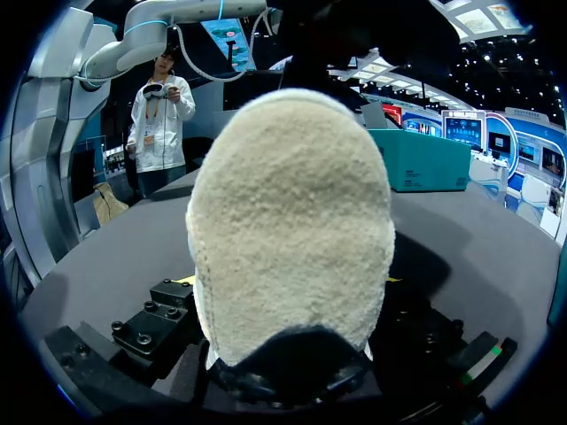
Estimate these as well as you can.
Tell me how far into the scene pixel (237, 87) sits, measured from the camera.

2.270 m

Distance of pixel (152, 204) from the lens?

0.337 m

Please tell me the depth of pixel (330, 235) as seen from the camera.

0.050 m

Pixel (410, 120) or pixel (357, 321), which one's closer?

Pixel (357, 321)

